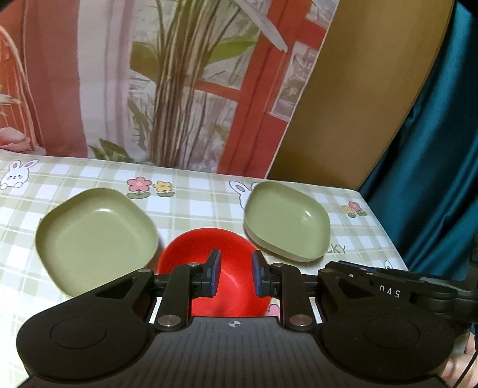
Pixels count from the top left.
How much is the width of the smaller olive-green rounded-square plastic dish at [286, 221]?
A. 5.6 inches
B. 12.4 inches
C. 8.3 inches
A
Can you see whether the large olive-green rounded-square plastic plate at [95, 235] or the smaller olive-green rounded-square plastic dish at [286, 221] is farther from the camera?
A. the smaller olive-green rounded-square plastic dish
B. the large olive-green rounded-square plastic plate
A
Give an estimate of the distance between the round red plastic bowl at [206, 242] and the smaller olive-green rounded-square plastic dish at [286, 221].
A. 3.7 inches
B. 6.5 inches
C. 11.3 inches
B
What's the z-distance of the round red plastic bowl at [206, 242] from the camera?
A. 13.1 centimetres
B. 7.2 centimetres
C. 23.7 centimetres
C
